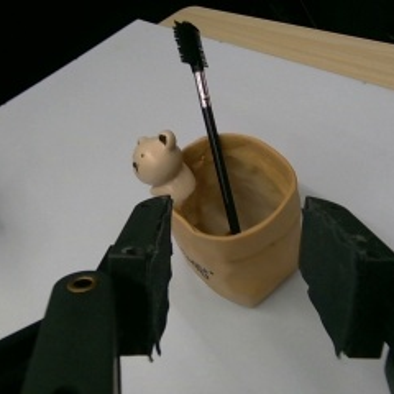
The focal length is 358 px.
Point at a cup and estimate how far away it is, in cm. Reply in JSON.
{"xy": [240, 235], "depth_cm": 16.3}
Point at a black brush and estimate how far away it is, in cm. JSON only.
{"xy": [211, 115], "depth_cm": 19.8}
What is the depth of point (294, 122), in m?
0.32
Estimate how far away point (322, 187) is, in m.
0.26
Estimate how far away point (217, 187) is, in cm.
22.8
